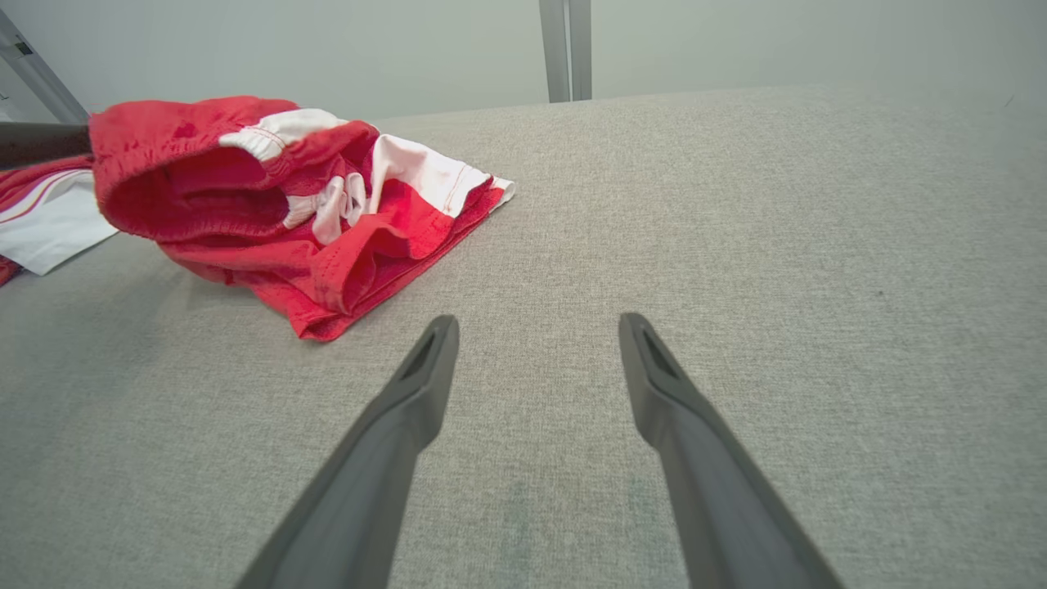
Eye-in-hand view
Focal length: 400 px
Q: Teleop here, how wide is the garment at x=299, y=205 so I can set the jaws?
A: 11.7 cm
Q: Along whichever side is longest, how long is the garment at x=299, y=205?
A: 19.6 cm
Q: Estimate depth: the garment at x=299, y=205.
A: 23.8 cm
